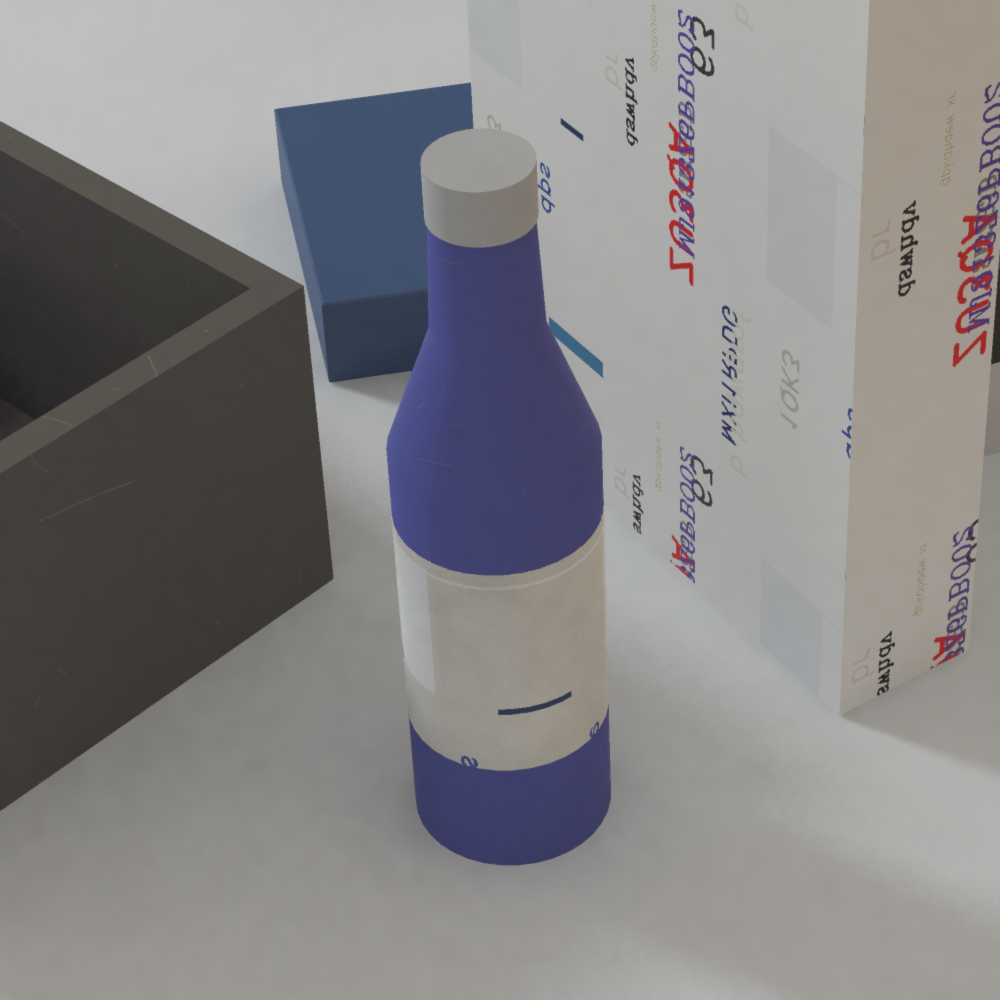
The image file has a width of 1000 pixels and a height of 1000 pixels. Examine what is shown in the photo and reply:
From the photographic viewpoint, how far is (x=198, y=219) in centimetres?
117.2

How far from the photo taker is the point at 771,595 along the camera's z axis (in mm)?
950

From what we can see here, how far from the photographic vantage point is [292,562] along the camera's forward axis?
38.69 inches

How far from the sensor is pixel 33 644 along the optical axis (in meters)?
0.90

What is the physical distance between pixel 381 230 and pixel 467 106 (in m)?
0.09

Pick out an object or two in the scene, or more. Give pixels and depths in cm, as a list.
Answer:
- bottle [498, 530]: 81.6 cm

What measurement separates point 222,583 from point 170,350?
91 millimetres

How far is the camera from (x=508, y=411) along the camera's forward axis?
0.80 meters

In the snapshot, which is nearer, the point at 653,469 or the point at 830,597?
the point at 830,597

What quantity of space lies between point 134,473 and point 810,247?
0.706ft

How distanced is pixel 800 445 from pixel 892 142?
118mm

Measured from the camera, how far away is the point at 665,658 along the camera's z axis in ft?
3.17

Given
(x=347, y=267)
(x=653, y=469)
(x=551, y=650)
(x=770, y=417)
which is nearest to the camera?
(x=551, y=650)

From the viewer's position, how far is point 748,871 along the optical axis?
893 millimetres

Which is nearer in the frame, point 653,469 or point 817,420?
point 817,420

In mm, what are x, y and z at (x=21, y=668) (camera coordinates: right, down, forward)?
(-144, 51, 905)

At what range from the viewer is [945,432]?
89.5 centimetres

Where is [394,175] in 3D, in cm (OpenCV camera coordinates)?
(-4.0, -12.2, 112.6)
